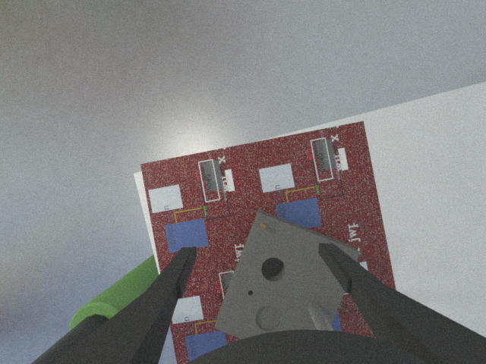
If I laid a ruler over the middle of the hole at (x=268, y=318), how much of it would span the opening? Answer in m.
0.035 m
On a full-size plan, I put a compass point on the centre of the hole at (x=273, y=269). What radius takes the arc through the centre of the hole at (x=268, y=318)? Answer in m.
0.068 m
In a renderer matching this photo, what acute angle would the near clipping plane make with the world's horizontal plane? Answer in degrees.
2°
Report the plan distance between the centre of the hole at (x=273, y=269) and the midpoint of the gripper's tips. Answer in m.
0.083 m
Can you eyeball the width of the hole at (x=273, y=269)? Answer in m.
0.033 m
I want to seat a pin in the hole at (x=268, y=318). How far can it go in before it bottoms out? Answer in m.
0.004 m
